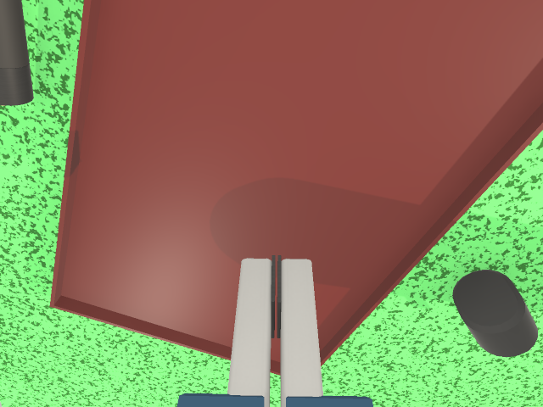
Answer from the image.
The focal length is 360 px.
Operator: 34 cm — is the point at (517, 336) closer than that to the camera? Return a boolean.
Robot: true
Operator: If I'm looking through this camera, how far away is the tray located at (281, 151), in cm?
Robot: ~16.2 cm
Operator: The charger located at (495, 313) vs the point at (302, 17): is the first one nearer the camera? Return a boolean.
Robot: false
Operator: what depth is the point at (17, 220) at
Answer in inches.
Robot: ~7.8 in
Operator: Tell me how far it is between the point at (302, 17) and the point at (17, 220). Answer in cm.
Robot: ~18.2 cm
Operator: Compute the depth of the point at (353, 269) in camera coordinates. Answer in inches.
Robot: ~7.9 in
